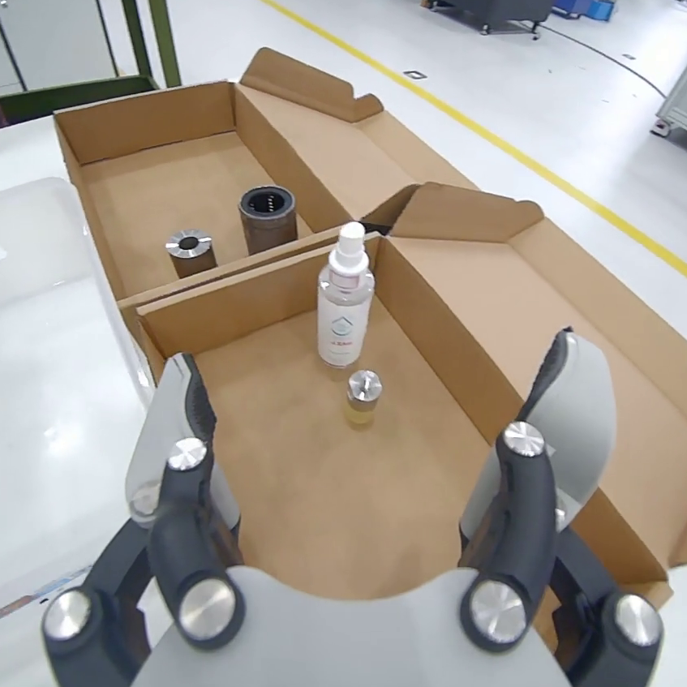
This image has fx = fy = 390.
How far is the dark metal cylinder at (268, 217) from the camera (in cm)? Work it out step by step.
Real size ~ 4.8 cm
Edge pixels: (242, 223), (295, 212)
Size in pixels = sqrt((295 - 242)**2 + (223 - 212)**2) = 54 px
Depth = focal length * real size / size in pixels = 390 * 4.8 / 54 = 34.7 cm
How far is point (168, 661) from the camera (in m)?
0.052
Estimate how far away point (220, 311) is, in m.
0.319
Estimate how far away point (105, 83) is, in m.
0.895
